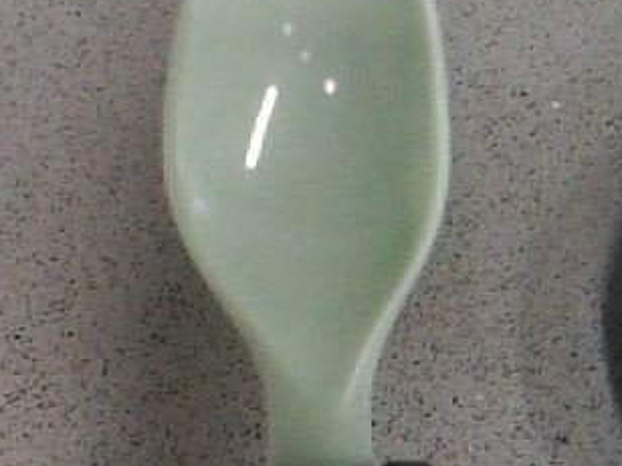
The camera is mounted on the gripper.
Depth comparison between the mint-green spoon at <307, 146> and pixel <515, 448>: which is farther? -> pixel <515, 448>
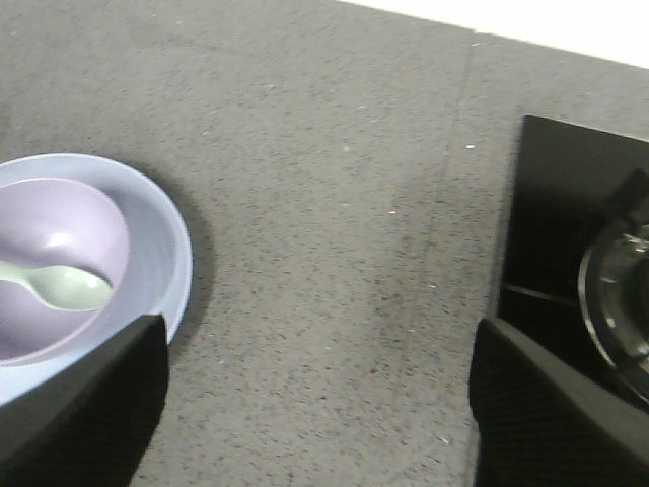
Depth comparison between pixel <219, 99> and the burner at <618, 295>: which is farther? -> pixel <219, 99>
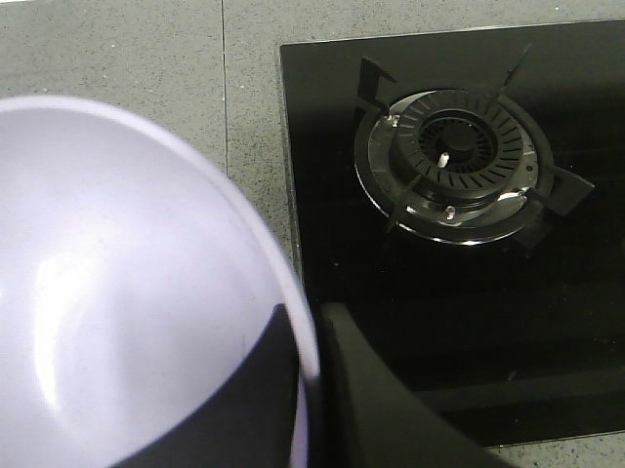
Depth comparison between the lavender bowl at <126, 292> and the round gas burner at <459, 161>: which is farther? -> the round gas burner
